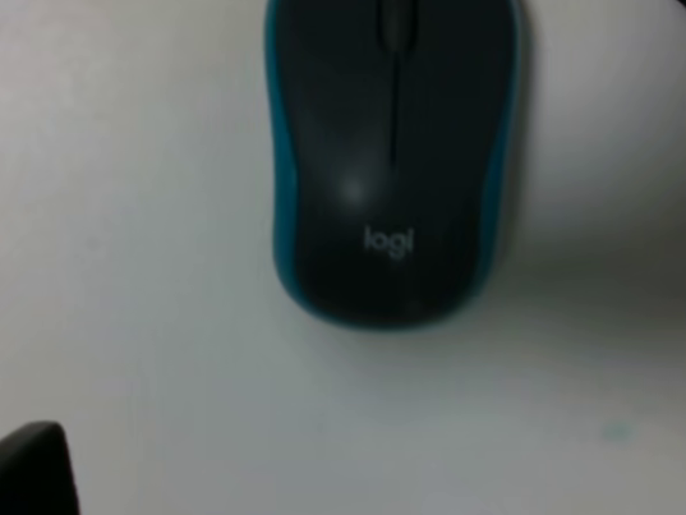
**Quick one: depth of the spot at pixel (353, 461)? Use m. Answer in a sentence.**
In this image, the depth of the spot at pixel (353, 461) is roughly 0.234 m.

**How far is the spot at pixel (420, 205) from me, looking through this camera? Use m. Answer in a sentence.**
The range from the camera to the spot at pixel (420, 205) is 0.171 m.

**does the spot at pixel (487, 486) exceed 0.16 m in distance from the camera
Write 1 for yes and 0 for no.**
1

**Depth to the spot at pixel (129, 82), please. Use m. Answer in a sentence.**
The image puts the spot at pixel (129, 82) at a depth of 0.202 m.

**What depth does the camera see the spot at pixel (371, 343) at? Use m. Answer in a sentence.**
The spot at pixel (371, 343) is at a depth of 0.223 m.

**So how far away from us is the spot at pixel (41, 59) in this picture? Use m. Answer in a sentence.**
Relative to the camera, the spot at pixel (41, 59) sits at a depth of 0.201 m.

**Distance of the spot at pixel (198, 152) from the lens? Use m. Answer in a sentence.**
From the viewpoint of this photo, the spot at pixel (198, 152) is 0.207 m away.

